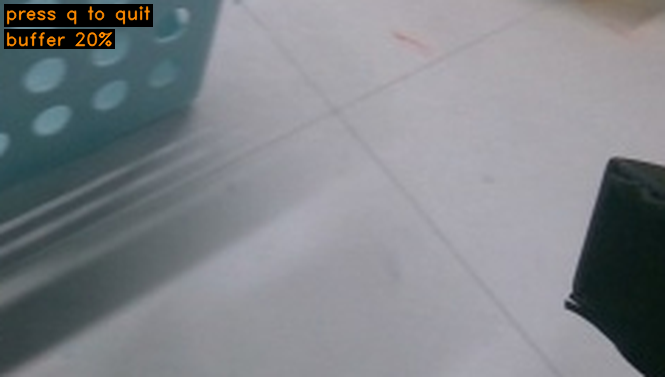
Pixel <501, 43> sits 217 mm from the camera.
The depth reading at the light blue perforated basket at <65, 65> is 117 mm.
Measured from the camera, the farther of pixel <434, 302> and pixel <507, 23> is pixel <507, 23>.
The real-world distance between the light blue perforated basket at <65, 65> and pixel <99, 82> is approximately 13 mm.
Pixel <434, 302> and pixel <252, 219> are 51 mm apart.
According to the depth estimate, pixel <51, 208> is 140 mm from the camera.
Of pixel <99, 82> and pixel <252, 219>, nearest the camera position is pixel <99, 82>.
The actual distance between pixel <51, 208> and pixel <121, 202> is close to 17 mm.
